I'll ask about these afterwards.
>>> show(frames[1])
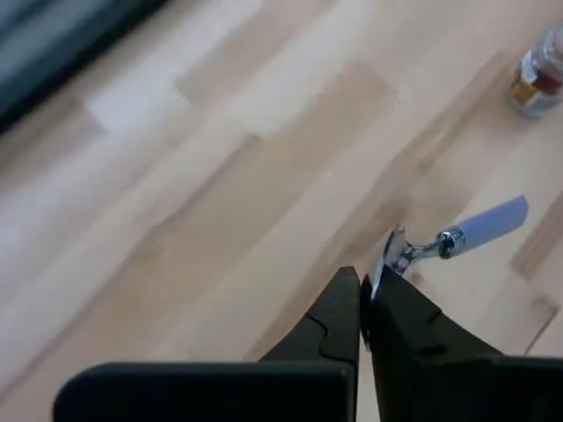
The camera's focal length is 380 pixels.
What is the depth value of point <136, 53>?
29.8 centimetres
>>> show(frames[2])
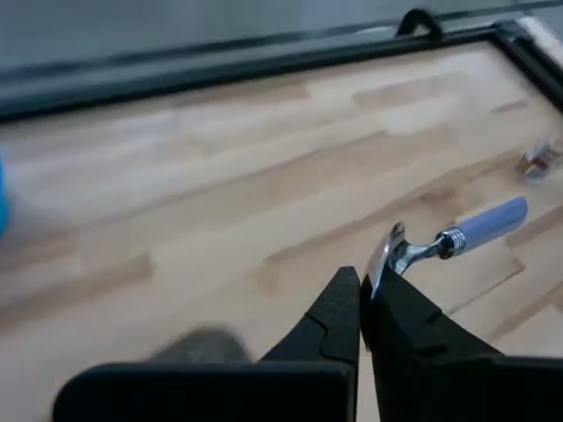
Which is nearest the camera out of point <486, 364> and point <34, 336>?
point <486, 364>
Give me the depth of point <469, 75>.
58.7 centimetres
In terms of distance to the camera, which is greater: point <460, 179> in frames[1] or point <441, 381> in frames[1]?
point <460, 179> in frames[1]
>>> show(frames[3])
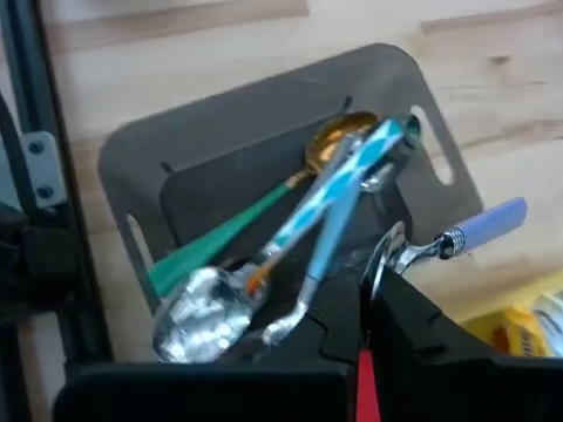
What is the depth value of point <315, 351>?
6.0 centimetres
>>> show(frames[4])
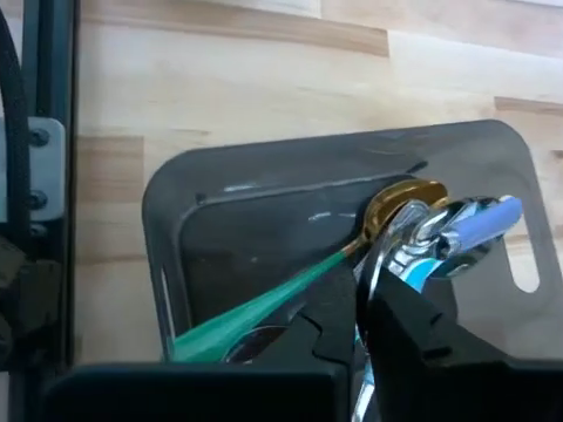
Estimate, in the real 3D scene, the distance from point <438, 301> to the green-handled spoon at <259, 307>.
13.6 centimetres
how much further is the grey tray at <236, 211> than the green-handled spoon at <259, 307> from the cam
5.1 centimetres
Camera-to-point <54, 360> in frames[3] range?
27.4 centimetres
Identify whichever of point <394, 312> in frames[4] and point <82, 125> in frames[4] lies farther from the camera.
point <82, 125> in frames[4]
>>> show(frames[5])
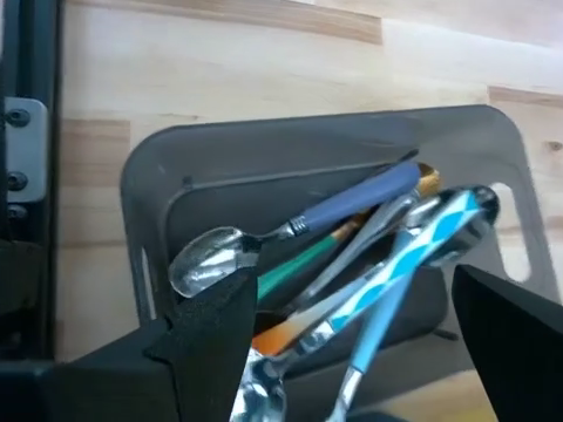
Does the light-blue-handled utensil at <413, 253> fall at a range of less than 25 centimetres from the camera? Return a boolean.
true
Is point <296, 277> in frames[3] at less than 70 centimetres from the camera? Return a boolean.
true
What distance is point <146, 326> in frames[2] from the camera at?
32.7 centimetres
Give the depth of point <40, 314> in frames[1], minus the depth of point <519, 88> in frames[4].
-5.3 centimetres
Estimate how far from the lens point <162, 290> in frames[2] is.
34.5 centimetres
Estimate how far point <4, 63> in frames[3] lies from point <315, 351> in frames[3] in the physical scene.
33.0 centimetres
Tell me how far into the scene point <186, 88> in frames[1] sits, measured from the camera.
28.8 centimetres
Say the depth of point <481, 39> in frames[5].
30.0 centimetres
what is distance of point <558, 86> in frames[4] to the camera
31.7 centimetres
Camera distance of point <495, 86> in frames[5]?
29.7 centimetres
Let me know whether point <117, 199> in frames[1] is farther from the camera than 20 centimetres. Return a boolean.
true
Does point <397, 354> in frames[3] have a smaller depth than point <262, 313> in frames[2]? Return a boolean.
true
